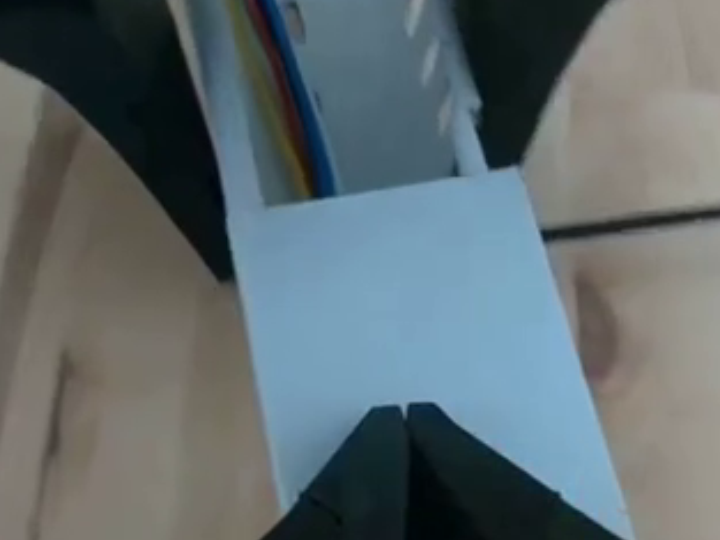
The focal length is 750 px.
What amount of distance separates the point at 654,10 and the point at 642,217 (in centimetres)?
6.0

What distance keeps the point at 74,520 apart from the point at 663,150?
15.7 centimetres

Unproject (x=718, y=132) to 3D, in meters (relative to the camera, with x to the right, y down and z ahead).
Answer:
(0.089, -0.034, 0.191)

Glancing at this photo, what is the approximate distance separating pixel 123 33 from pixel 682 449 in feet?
0.45

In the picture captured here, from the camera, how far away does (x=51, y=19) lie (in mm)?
112

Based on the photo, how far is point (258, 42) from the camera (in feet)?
0.45

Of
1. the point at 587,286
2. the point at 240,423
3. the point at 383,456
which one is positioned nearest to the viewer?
the point at 383,456

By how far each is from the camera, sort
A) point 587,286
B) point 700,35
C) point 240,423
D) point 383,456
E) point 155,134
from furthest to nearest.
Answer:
point 700,35 > point 587,286 > point 240,423 > point 155,134 > point 383,456

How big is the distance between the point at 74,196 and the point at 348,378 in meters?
0.09

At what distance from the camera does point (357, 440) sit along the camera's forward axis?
0.293 ft

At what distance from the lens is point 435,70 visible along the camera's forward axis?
14.0 cm

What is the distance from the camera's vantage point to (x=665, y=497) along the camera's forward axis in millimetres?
157

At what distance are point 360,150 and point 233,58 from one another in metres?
0.03

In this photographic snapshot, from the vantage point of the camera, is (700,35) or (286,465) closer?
(286,465)

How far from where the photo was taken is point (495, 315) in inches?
4.50

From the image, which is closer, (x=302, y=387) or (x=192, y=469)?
(x=302, y=387)

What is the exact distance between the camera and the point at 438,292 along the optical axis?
117 mm

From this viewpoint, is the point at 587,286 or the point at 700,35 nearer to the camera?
the point at 587,286

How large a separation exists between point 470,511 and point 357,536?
0.042 feet

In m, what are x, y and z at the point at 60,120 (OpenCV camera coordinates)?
(-0.069, -0.034, 0.170)

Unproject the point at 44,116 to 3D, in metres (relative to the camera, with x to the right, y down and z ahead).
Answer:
(-0.072, -0.035, 0.170)

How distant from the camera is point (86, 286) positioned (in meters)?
0.16

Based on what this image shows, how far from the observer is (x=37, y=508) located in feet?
0.45
